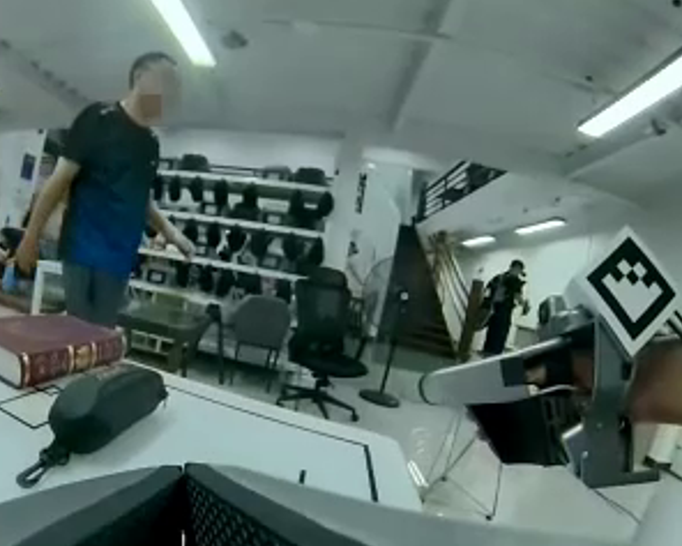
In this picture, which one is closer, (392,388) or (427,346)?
(392,388)

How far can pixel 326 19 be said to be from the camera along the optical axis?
234.7 centimetres

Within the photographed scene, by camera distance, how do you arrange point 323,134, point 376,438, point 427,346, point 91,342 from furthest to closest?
point 427,346
point 323,134
point 376,438
point 91,342

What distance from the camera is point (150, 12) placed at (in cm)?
209.3

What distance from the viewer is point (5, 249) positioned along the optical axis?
3206 mm

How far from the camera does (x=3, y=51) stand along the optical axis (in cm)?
199.7

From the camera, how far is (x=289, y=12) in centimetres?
225.8

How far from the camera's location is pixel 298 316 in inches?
112.82

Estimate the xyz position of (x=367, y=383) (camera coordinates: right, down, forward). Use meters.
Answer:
(0.328, 1.188, 3.880)

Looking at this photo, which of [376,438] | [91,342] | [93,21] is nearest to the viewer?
[91,342]

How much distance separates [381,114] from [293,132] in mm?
965

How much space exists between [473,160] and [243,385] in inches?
131.10

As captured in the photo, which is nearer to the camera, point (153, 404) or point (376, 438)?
point (153, 404)

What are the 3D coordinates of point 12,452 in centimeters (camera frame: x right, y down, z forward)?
(-25.7, 15.9, 17.8)

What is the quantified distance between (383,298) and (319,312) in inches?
102.20

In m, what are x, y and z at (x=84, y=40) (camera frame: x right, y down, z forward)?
(-2.113, -2.273, 2.255)

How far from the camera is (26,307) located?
279.4cm

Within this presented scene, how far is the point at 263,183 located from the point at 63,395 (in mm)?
3138

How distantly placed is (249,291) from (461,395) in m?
3.125

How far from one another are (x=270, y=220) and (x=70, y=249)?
2341 mm

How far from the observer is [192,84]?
3.219m

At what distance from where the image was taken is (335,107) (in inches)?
145.70
